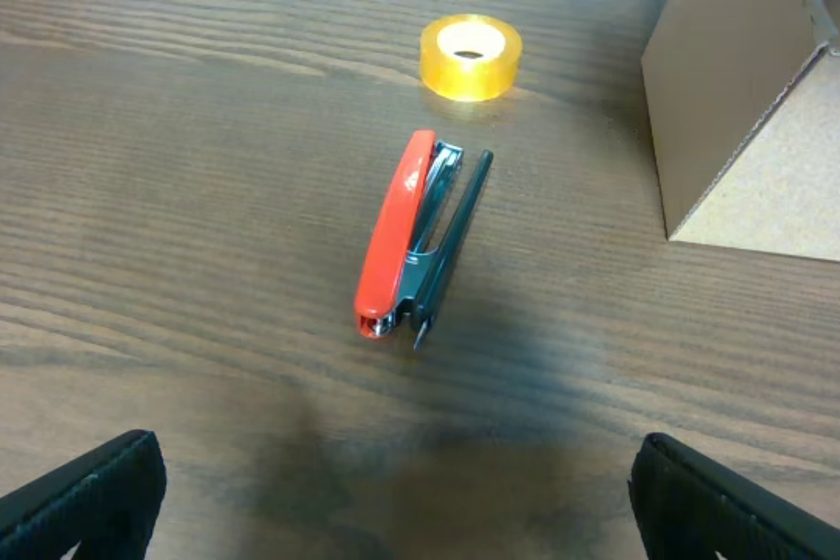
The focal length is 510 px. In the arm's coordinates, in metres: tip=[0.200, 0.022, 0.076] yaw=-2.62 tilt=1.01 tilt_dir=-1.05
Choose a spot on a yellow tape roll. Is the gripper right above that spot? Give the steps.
Yellow tape roll: at (472, 44)
Spot straight below the gripper: (389, 518)
Error right in the picture ≈ 0.043 m
Error up in the picture ≈ 0.239 m
Picture right, in the arm's axes = (cos(yaw), sin(yaw)) = (cos(-2.62), sin(-2.62)) = (-0.867, -0.498)
Picture up, in the arm's axes = (-sin(yaw), cos(yaw)) = (0.498, -0.867)
Move = error right × picture right + error up × picture up = 0.043 × (-0.867, -0.498) + 0.239 × (0.498, -0.867) = (0.082, -0.229) m
Goal = tip + move = (0.200, 0.022) + (0.082, -0.229) = (0.282, -0.207) m
Length of the move = √(0.082² + (-0.229)²) = 0.243 m
Lined up (within 0.02 m)? 0.243 ≥ 0.02, so no
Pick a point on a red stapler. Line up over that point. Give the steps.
Red stapler: at (406, 274)
Spot straight below the gripper: (389, 518)
Error right in the picture ≈ 0.006 m
Error up in the picture ≈ 0.084 m
Picture right, in the arm's axes = (cos(yaw), sin(yaw)) = (cos(-2.62), sin(-2.62)) = (-0.867, -0.498)
Picture up, in the arm's axes = (-sin(yaw), cos(yaw)) = (0.498, -0.867)
Move = error right × picture right + error up × picture up = 0.006 × (-0.867, -0.498) + 0.084 × (0.498, -0.867) = (0.037, -0.076) m
Goal = tip + move = (0.200, 0.022) + (0.037, -0.076) = (0.237, -0.054) m
Length of the move = √(0.037² + (-0.076)²) = 0.085 m
Already lined up (within 0.02 m)? 0.085 ≥ 0.02, so no
